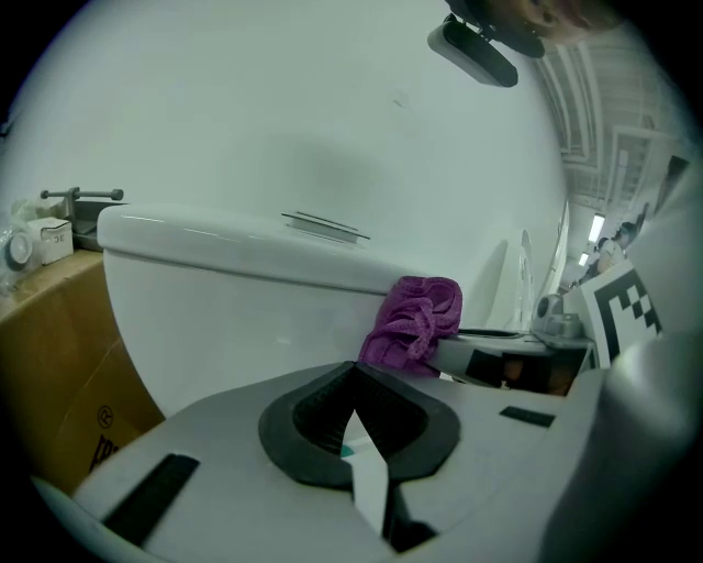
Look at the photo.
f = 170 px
From this vantage point, how far off is the point at (x=324, y=243)? In mm, please. Just the number.
Answer:
116
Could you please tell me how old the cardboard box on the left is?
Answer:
I'm afraid I can't tell the box's age from a photo.
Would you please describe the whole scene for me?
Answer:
This is a wide, fisheye view from a gripper facing a white toilet tank against a pale wall, with a bunched-up purple cloth at the tank's right end. On the left is a brown cardboard box with a small white box and some clear plastic on top. On the right there is a black-and-white marker, and part of a person's head can be seen at the top.
Which is closer: the point at (x=423, y=263), the toilet tank at (x=231, y=302)?
Answer:
toilet tank at (x=231, y=302)
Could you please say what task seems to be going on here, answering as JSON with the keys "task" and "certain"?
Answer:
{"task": "possibly wiping down a toilet with a purple cloth", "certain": false}
